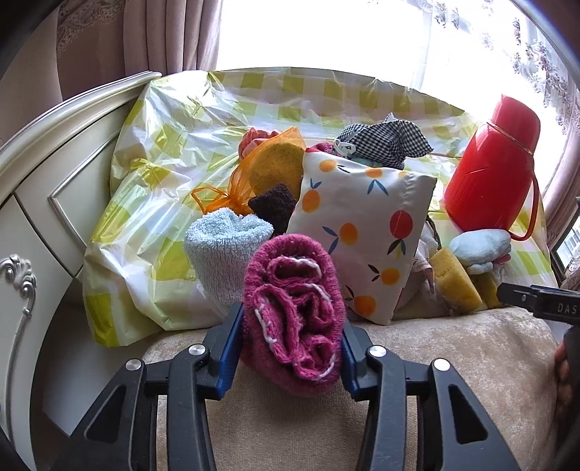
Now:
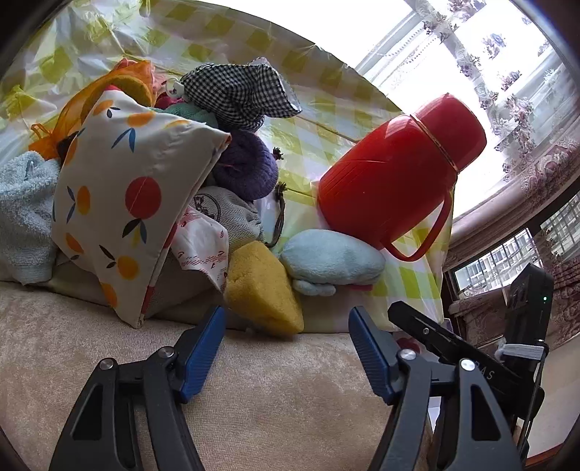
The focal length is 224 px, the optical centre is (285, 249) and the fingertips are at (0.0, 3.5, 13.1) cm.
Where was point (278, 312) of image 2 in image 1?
[470, 288]
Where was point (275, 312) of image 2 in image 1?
[470, 290]
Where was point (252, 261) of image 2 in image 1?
[449, 259]
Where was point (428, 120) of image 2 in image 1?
[499, 122]
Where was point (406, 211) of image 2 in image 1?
[510, 202]
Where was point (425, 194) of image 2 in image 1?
[518, 183]
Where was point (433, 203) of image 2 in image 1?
[526, 188]
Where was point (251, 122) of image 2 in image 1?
[400, 163]
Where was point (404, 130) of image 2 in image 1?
[488, 138]
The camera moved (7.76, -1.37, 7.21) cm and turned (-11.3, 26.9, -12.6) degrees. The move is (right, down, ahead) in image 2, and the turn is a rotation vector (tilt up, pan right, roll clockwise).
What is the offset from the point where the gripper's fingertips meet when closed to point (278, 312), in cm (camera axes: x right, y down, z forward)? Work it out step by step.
Same point in image 1: (470, 288)
Lens distortion: too large to triangulate
Depth by eye ≈ 13.9 cm
Right of the camera = (x − centre x) × depth / focal length = (278 − 285) × 13.9 / 224 = -0.4 cm
Down from the camera = (y − centre y) × depth / focal length = (312 − 249) × 13.9 / 224 = 3.9 cm
From the fingertips = (right, down, depth) − fingertips = (-0.4, 3.9, 13.9) − (0.0, 3.5, 13.1) = (-0.4, 0.4, 0.8) cm
Between the fingers? maybe
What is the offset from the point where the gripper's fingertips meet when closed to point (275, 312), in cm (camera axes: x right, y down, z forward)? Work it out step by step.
Same point in image 1: (470, 290)
Lens distortion: too large to triangulate
Depth by eye ≈ 13.7 cm
Right of the camera ≈ -0.7 cm
Down from the camera ≈ 4.0 cm
From the fingertips = (right, down, depth) − fingertips = (-0.7, 4.0, 13.7) − (0.0, 3.5, 13.1) = (-0.7, 0.5, 0.6) cm
Between the fingers? maybe
